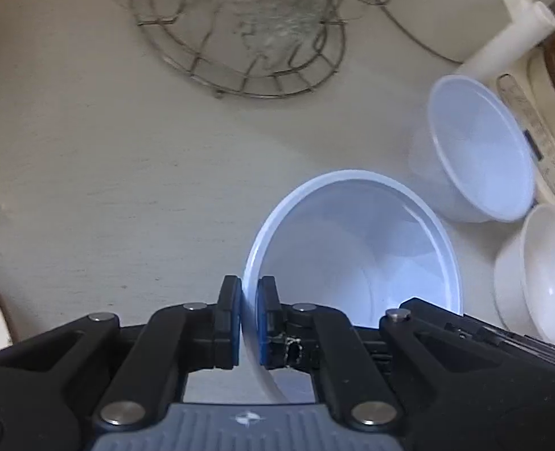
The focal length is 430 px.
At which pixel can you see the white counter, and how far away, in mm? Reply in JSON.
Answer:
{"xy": [114, 171], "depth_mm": 222}

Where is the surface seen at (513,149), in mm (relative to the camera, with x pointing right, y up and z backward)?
(197, 58, -312)

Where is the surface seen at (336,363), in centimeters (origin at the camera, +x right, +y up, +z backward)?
(1.2, -2.7, -8.1)

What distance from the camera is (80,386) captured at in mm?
70

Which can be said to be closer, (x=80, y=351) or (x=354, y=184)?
(x=80, y=351)

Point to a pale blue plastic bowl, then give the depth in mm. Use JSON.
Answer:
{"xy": [356, 247], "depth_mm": 208}

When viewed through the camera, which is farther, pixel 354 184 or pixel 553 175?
pixel 553 175

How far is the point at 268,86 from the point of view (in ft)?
0.91

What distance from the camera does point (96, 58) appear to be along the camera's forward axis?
0.24 meters

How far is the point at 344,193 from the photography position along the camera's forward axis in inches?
7.48

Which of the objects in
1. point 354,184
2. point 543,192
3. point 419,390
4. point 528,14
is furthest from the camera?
point 543,192

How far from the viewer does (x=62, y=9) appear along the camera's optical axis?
0.23 metres

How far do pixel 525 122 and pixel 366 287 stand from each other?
257mm

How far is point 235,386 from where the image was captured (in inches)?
8.46

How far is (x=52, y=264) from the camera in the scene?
195 mm

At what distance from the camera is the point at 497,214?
269 mm

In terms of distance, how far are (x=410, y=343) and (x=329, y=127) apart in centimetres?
21.9

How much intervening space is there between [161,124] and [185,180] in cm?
3.7

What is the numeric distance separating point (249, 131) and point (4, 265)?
164 mm
